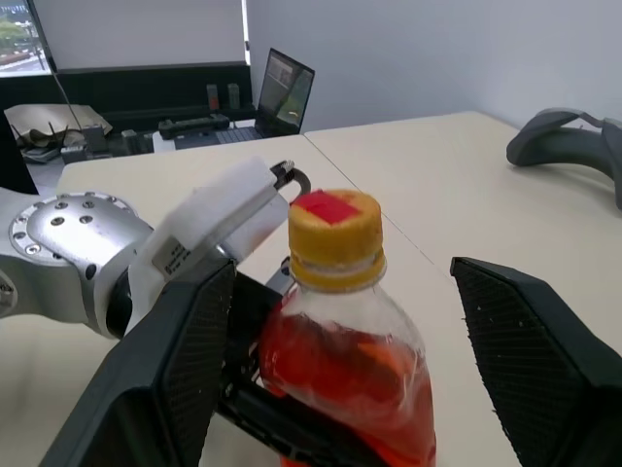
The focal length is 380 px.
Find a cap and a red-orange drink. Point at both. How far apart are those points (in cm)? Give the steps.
Cap: at (332, 236), depth ≈ 10.0 cm
Red-orange drink: at (350, 390), depth ≈ 12.0 cm
Difference across the image ≈ 4.9 cm
Depth difference = 12.0 - 10.0 = 2.0 cm
Straight-line distance = √(difference across the image² + depth difference²) = √(4.9² + 2.0²) = 5.3 cm
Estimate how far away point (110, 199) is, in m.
0.209
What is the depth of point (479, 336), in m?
0.089
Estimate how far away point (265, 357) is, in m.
0.133
